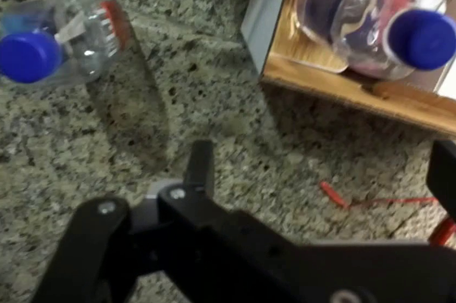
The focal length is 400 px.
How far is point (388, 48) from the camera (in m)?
0.218
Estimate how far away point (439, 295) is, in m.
0.081
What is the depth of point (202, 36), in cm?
41.7
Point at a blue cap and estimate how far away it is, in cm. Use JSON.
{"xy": [28, 56], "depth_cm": 23.0}
